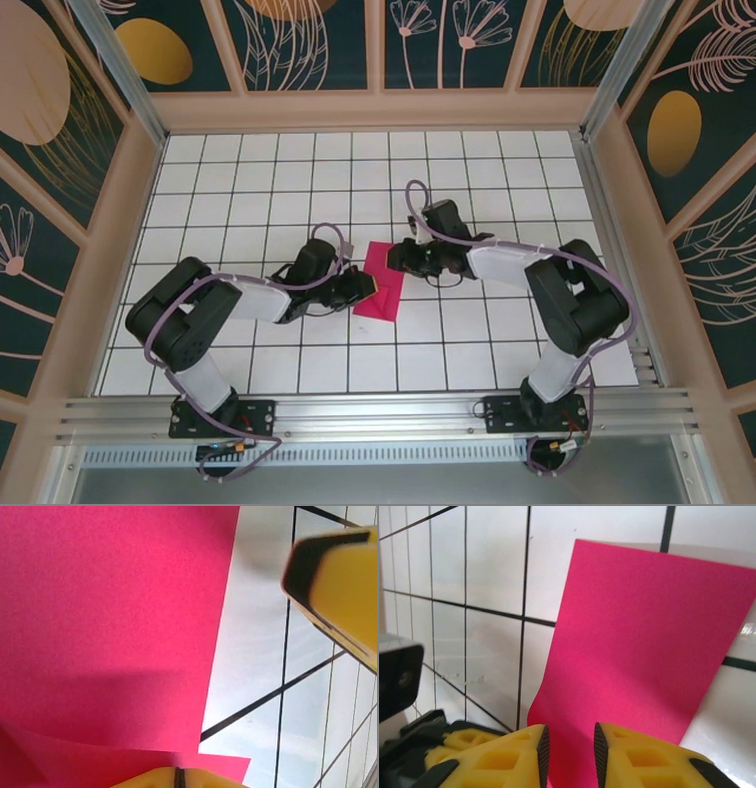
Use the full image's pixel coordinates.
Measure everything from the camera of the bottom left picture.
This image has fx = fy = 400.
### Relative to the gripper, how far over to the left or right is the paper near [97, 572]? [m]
0.022 metres left

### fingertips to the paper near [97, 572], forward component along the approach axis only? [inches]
1.2 inches

